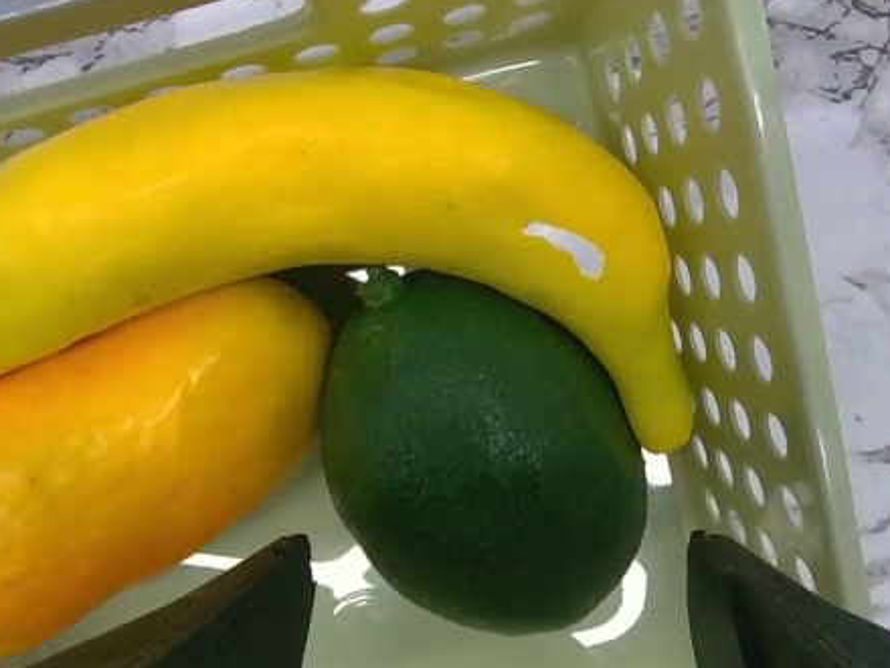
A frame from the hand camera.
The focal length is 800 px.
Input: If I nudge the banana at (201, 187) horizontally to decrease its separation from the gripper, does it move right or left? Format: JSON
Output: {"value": "right"}
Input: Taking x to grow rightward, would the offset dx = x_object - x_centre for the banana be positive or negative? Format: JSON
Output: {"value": "negative"}
